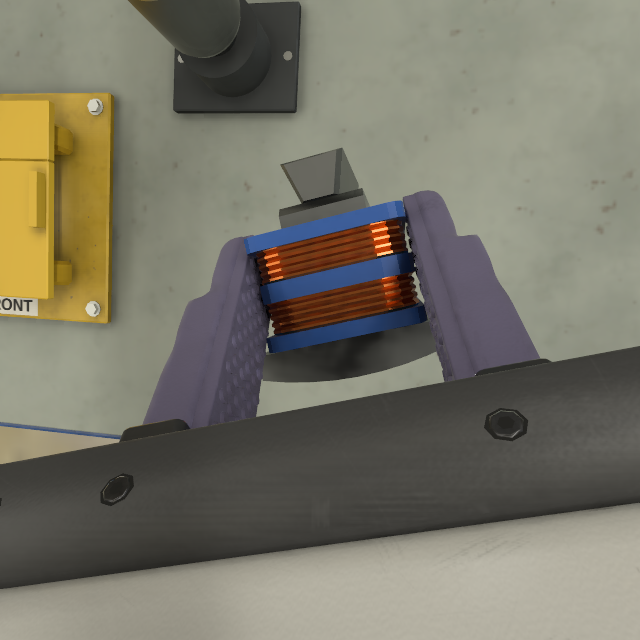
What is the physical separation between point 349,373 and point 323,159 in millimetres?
59

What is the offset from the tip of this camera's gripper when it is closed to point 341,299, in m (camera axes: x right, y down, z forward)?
(0.001, 0.017, -0.021)

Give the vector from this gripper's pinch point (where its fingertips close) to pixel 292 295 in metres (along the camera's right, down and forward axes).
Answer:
(-0.012, 0.016, -0.020)

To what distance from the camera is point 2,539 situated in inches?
2.58

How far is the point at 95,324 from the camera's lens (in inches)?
17.19

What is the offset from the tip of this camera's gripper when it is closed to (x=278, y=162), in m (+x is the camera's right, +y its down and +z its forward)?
(-0.037, -0.102, 0.248)

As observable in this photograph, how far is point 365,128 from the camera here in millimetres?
385

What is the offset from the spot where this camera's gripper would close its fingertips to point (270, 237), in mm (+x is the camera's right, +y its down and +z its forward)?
(-17, 1, -21)

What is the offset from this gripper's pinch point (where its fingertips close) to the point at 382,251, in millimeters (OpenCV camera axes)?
(11, 5, -24)

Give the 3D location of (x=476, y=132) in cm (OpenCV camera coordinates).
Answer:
(11.6, -13.9, 37.2)

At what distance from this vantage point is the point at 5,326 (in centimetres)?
45.2

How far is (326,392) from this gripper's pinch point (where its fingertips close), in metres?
0.268

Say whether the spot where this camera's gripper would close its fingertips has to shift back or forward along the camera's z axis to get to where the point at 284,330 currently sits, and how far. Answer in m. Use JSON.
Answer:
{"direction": "back", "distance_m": 0.018}

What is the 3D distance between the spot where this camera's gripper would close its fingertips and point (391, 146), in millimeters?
261

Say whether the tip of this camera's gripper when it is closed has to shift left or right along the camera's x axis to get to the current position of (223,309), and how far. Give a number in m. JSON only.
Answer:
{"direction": "left", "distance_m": 0.027}

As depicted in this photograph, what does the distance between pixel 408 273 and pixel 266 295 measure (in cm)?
3.8

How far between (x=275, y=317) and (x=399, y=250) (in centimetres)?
3.7

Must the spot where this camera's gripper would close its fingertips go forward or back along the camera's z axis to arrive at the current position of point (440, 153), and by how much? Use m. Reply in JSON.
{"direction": "forward", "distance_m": 0.226}

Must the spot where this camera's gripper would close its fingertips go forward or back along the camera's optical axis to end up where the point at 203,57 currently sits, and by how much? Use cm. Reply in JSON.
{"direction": "forward", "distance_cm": 18.3}

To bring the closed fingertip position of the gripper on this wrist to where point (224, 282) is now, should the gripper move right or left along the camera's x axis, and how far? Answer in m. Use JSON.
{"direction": "left", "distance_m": 0.029}
